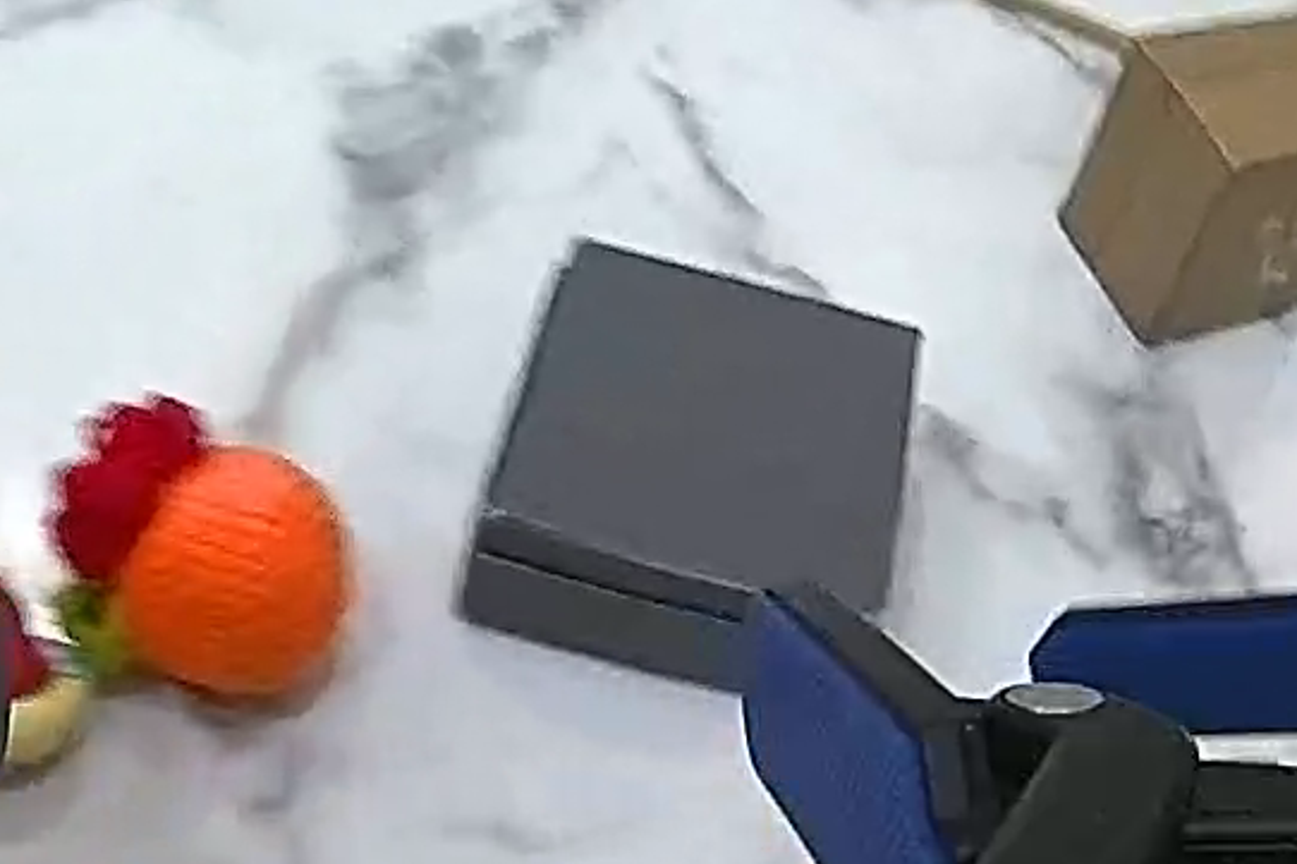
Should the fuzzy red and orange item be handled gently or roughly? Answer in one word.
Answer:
Gently
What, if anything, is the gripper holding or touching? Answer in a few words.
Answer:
Holding nothing; maybe touching the box
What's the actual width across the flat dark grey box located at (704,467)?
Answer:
It measures about 7.3 cm.
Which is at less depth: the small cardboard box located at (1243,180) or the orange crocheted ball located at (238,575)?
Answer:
The orange crocheted ball, it seems.
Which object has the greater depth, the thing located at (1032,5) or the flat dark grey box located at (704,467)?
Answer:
The farther one is the thing located at (1032,5).
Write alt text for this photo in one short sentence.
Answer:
A blue-and-black gripper is beside a dark grey box on a marbled white surface, with a bright orange round object and a brown box nearby.
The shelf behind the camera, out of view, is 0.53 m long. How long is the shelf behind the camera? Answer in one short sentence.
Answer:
The shelf is 0.53 m long.
